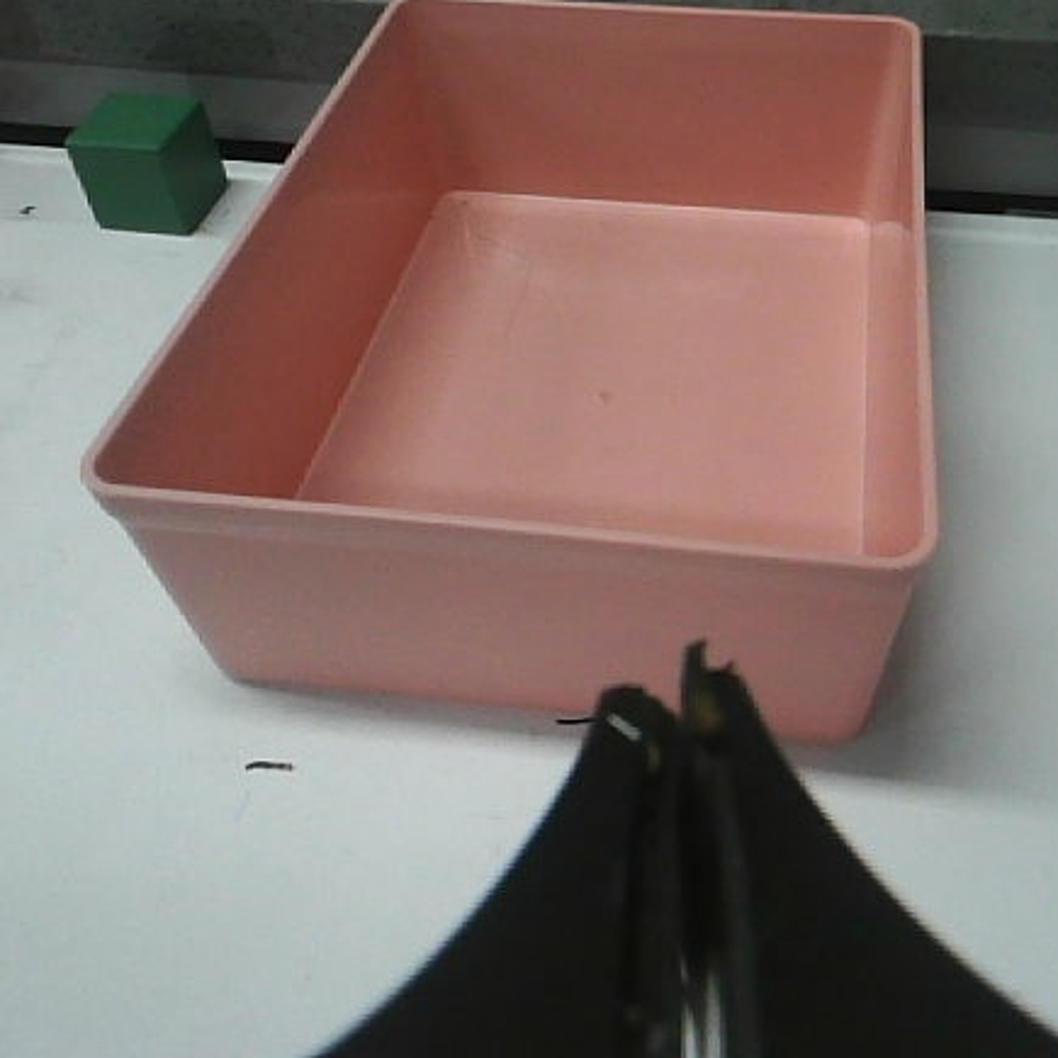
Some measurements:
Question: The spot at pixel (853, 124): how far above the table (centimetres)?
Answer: About 5.5 cm.

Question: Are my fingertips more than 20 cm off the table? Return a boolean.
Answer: True.

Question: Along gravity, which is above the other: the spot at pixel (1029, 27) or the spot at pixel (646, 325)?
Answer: The spot at pixel (1029, 27).

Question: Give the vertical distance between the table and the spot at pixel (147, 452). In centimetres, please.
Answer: About 8.6 cm.

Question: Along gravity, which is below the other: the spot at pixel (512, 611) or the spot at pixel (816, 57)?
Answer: The spot at pixel (512, 611).

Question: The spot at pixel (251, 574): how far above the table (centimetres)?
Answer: About 6.8 cm.

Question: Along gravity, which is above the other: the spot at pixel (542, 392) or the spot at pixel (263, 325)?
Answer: The spot at pixel (263, 325).

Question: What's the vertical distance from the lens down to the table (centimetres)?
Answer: About 34.3 cm.

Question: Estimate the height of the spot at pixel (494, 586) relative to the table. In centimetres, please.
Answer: About 7.4 cm.

